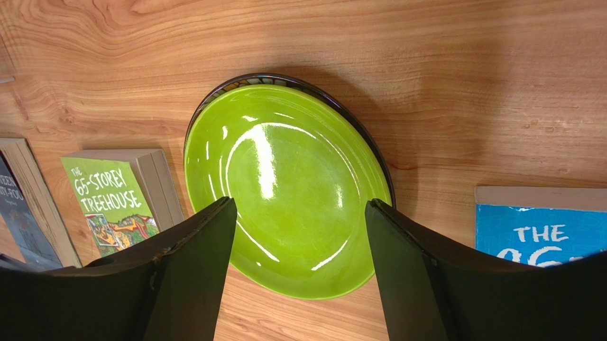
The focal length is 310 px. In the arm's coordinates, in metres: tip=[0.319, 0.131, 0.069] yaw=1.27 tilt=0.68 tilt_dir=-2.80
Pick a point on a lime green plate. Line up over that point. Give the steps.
Lime green plate: at (284, 184)
Going straight down, the gripper lands at: (330, 174)
Offset right in the image ≈ -0.033 m
Offset up in the image ≈ -0.012 m
Image right, in the arm's axes = (cos(yaw), sin(yaw)) = (cos(1.27), sin(1.27)) = (0.296, 0.955)
Image up, in the arm's axes = (-sin(yaw), cos(yaw)) = (-0.955, 0.296)
Move = offset right · image right + offset up · image up = -0.033 · (0.296, 0.955) + (-0.012) · (-0.955, 0.296) = (0.002, -0.035) m
Target = tip + move = (0.319, 0.131) + (0.002, -0.035) = (0.321, 0.096) m
Length of the move = √(0.002² + (-0.035)²) = 0.035 m
Lined up to begin with (within 0.02 m)? 0.035 ≥ 0.02, so no
